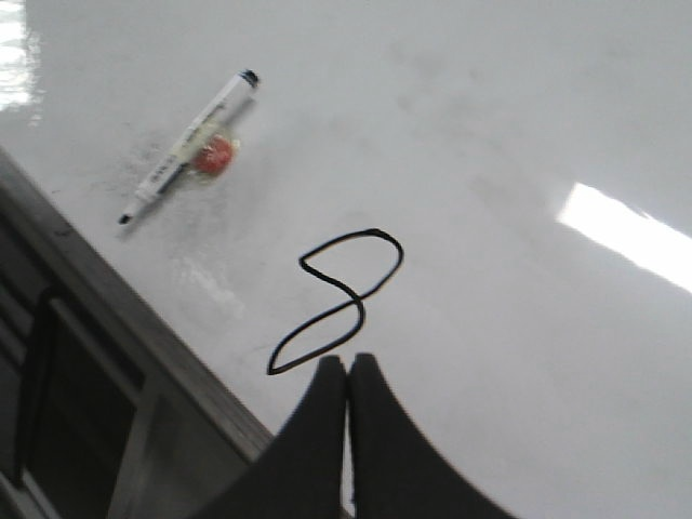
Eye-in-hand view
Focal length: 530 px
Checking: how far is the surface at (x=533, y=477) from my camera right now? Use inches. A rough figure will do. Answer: 10
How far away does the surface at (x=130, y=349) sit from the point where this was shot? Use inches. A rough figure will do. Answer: 14
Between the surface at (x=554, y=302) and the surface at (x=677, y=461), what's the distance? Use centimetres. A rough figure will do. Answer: 9
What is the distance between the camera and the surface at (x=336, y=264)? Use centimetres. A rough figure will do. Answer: 34
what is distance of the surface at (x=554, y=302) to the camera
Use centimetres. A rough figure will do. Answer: 30
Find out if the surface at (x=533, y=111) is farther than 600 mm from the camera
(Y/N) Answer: N
